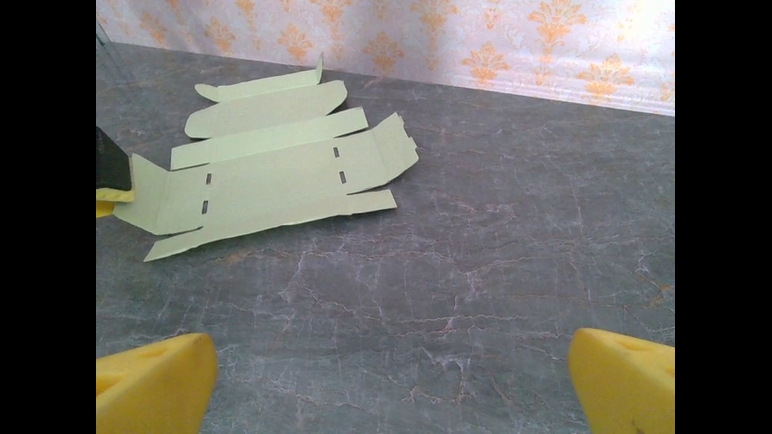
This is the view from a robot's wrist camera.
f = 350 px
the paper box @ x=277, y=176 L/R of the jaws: Left.
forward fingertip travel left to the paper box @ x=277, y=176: 29.9 centimetres.
